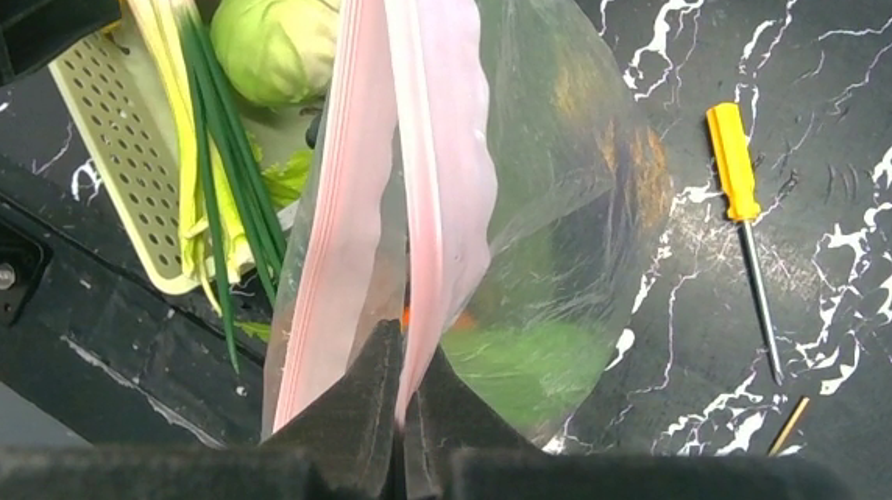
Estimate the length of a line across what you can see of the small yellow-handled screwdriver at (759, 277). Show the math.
Real span ≈ 16.4 cm
Endpoints: (721, 103), (782, 382)
Apparent span = √((782 − 721)² + (382 − 103)²) = 286 px
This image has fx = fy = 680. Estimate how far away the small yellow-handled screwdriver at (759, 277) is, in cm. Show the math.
Distance from the camera = focal length × real span / apparent span = 680 × 16.4 / 286 = 39.0 cm
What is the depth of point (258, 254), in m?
0.355
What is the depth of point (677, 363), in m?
0.399
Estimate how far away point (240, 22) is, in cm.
38.7
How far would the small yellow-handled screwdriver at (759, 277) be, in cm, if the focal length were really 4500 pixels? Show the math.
Distance from the camera = focal length × real span / apparent span = 4500 × 16.4 / 286 = 258.0 cm
